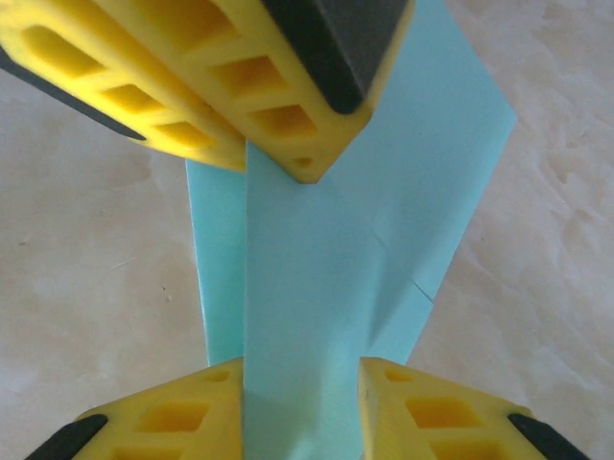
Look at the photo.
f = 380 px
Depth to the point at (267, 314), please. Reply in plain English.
The point at (267, 314) lies at roughly 8.9 cm from the camera.

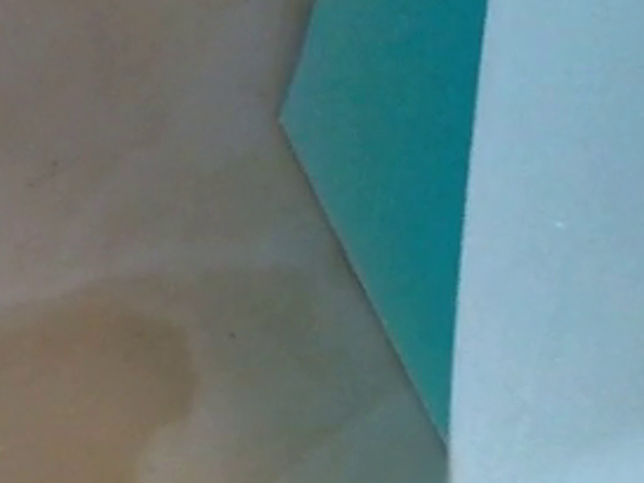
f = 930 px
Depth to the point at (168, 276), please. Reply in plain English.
The point at (168, 276) lies at roughly 8.3 cm from the camera.

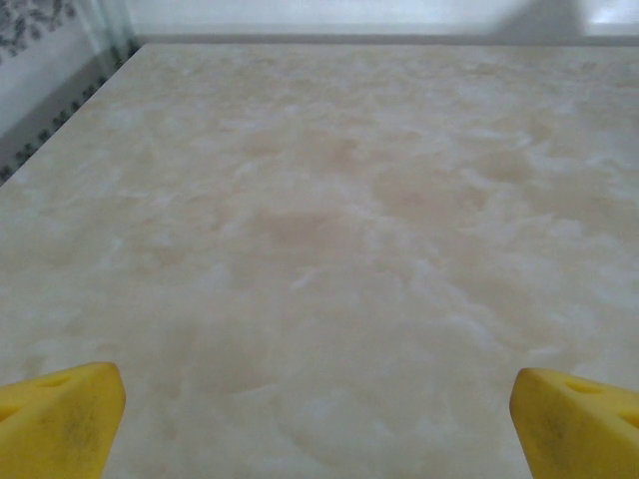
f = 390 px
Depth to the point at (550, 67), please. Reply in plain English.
The point at (550, 67) lies at roughly 35.8 cm from the camera.

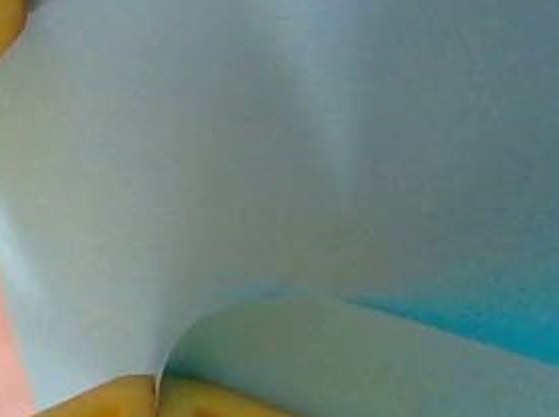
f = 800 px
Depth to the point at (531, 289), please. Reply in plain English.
The point at (531, 289) lies at roughly 6.6 cm from the camera.

